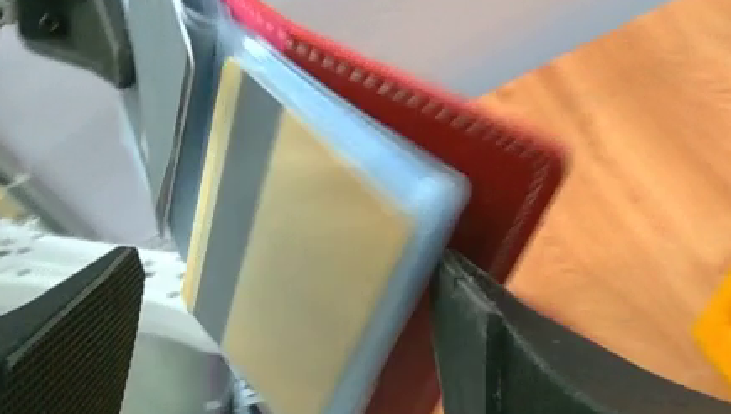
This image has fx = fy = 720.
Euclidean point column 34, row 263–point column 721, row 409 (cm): 50.9
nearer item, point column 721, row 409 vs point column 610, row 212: point column 721, row 409
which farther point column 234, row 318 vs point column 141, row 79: point column 141, row 79
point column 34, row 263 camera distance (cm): 50.3
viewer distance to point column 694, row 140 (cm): 64.1
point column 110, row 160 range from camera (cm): 80.5
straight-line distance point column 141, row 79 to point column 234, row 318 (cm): 7.7
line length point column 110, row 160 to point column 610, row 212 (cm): 53.2
